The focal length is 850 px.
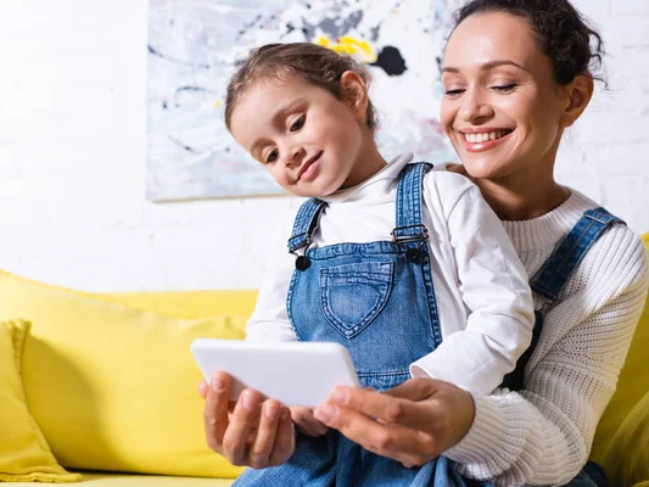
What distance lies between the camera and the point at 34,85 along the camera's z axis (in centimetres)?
267

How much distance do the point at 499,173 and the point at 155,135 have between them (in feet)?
4.85

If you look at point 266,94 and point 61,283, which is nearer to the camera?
point 266,94

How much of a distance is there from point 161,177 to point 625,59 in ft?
4.36

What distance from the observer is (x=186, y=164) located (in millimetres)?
2494

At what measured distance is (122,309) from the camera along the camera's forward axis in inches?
75.3

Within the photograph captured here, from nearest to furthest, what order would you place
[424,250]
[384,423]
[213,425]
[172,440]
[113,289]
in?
1. [384,423]
2. [213,425]
3. [424,250]
4. [172,440]
5. [113,289]

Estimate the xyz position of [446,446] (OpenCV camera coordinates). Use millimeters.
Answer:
(130, 216, 908)

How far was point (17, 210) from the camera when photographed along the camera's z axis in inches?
104

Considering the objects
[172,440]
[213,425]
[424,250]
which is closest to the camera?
[213,425]

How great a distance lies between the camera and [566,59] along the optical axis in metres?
1.29

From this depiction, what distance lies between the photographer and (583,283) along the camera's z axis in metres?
1.22

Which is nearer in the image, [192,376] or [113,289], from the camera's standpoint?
[192,376]

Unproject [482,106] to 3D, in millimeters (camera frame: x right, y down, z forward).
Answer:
(237, -206, 1277)

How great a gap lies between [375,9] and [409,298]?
1.42 m

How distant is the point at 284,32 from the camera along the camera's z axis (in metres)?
2.45

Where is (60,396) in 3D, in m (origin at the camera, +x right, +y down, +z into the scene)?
(-0.57, 0.33, 1.83)

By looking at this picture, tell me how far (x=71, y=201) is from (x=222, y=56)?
649mm

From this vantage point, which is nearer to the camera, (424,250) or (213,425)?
(213,425)

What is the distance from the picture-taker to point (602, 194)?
2.22 metres

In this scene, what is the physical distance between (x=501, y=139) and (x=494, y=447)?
0.49 meters

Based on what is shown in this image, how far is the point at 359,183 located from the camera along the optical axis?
1327 mm

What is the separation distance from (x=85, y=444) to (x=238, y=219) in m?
0.86
